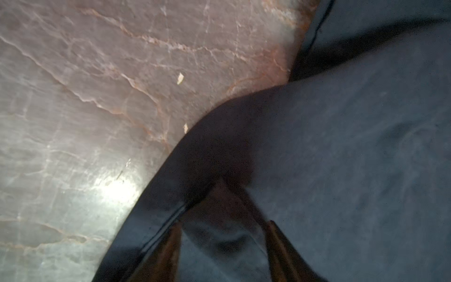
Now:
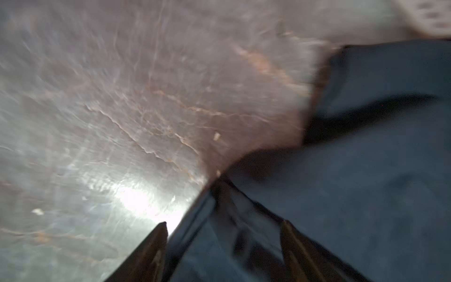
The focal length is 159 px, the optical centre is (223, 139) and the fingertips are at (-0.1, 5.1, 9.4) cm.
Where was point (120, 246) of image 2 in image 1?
[62, 227]
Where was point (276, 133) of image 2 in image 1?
[256, 75]
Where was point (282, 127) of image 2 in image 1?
[264, 67]
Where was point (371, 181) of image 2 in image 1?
[364, 132]
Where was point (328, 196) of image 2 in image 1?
[317, 151]
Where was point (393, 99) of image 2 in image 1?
[394, 21]
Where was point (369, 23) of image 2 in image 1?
out of view
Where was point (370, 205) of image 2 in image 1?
[362, 161]
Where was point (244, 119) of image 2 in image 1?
[215, 56]
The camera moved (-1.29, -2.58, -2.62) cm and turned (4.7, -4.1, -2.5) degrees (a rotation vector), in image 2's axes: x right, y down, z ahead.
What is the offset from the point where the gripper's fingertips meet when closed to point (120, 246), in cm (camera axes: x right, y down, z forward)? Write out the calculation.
Match in image 1: (62, 227)
Lens distortion: small
Corrected for the turn = (62, 227) rotated by (-4.7, 4.1, 2.5) degrees = (73, 231)
Disparity in x = 73 - 120 = -47 px
Pixels from centre = 73 - 223 = -150 px
Depth = (focal length * move right - pixels from centre * move ahead) / disparity = (159 * (-1.29) - (-150) * (-2.62)) / (-47) = (-205.11 - 393) / (-47) = -598.11 / (-47) = 12.7 cm
Right of the camera ~ -8.3 cm
Down from the camera ~ 8.0 cm
From the fingertips = (right, down, depth) - fingertips = (-8.3, 8.0, 12.7) - (-0.1, 5.1, 9.4) = (-8.2, 2.9, 3.3) cm
Would the fingertips close on that exact spot? no
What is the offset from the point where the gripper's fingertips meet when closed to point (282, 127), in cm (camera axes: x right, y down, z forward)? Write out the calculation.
Match in image 1: (264, 67)
Lens distortion: small
Corrected for the turn = (264, 67) rotated by (-4.7, 4.1, 2.5) degrees = (278, 83)
Disparity in y = 83 - 127 = -44 px
Pixels from centre = 83 - 139 = -56 px
Depth = (focal length * move down - pixels from centre * move ahead) / disparity = (159 * (-2.58) - (-56) * (-2.62)) / (-44) = (-410.22 - 146.72) / (-44) = -556.94 / (-44) = 12.7 cm
Right of the camera = (x - centre x) * depth / focal length = (282 - 223) * 12.7 / 159 = 4.7 cm
Down from the camera = (y - centre y) * depth / focal length = (127 - 139) * 12.7 / 159 = -1.0 cm
From the fingertips = (right, down, depth) - fingertips = (4.7, -1.0, 12.7) - (-0.1, 5.1, 9.4) = (4.8, -6.1, 3.3) cm
Would the fingertips close on that exact spot? no
